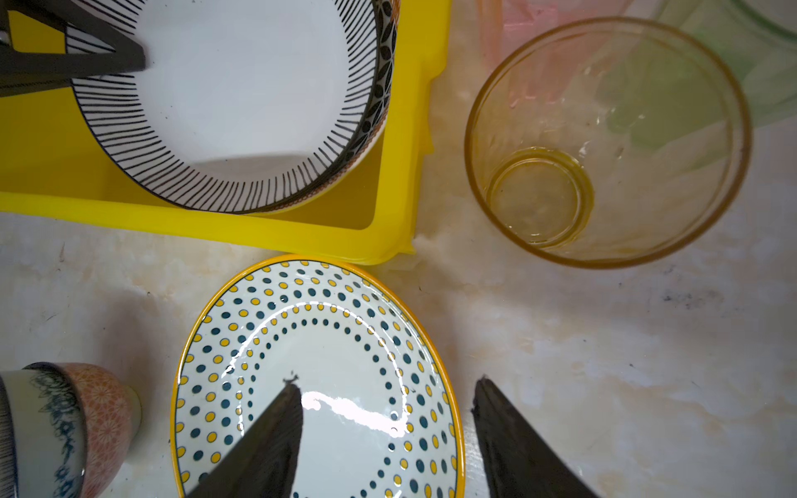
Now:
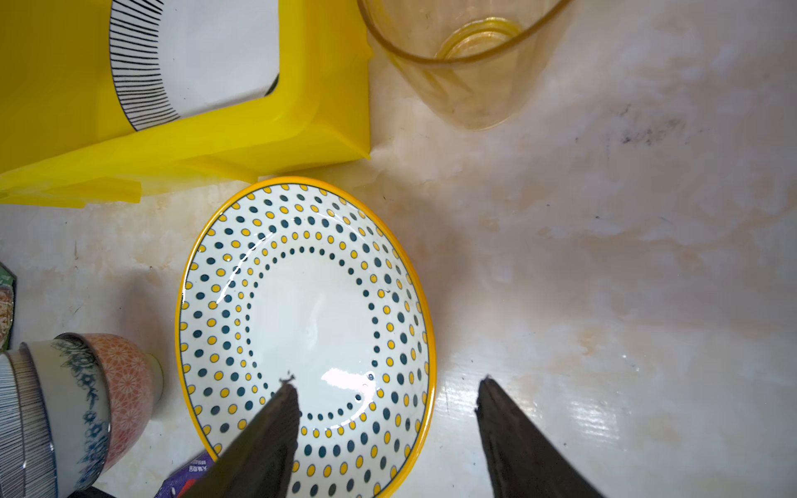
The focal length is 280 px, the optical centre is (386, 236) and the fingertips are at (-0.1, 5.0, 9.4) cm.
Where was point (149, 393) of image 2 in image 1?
[127, 438]
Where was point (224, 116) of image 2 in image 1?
[304, 232]
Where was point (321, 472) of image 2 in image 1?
out of view
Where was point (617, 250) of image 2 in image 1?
[646, 402]
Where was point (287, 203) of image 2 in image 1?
[321, 277]
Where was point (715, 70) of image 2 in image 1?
[755, 256]
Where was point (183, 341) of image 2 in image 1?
[180, 396]
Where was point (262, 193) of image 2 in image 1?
[298, 264]
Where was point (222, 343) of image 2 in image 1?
[221, 401]
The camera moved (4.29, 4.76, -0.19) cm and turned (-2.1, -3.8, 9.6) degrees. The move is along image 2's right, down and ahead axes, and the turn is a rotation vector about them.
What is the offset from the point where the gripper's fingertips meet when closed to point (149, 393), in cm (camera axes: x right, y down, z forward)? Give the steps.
Match in image 1: (127, 438)
Lens distortion: small
Corrected for the turn = (127, 438) rotated by (2.1, 3.8, -9.6) degrees = (198, 448)
Parallax in y = 448 - 393 = 55 px
Pixels from centre = 448 - 236 = 212 px
Depth = (focal length · move down - pixels from centre · move ahead) / parallax = (280 · 4.76 - 212 · (-0.19)) / 55 = (1332.8 - (-40.28)) / 55 = 1373.08 / 55 = 25.0 cm
Right of the camera ≈ -21.2 cm
Down from the camera ≈ 13.2 cm
From the fingertips = (right, down, depth) - fingertips = (-21.2, 13.2, 25.0) - (-0.1, 5.0, 9.4) = (-21.1, 8.2, 15.6) cm
Would the fingertips close on that exact spot? no
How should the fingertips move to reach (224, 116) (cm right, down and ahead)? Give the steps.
Match in image 1: (304, 232)
Lens distortion: small
Corrected for the turn = (304, 232) rotated by (2.1, 3.8, -9.6) degrees = (323, 234)
Parallax in y = 234 - 116 = 118 px
Pixels from centre = 234 - 236 = -2 px
Depth = (focal length · move down - pixels from centre · move ahead) / parallax = (280 · 4.76 - (-2) · (-0.19)) / 118 = (1332.8 - 0.38) / 118 = 1332.42 / 118 = 11.3 cm
Right of the camera ≈ -6.5 cm
Down from the camera ≈ -4.5 cm
From the fingertips = (right, down, depth) - fingertips = (-6.5, -4.5, 11.3) - (-0.1, 5.0, 9.4) = (-6.4, -9.5, 1.9) cm
Would the fingertips close on that exact spot? no
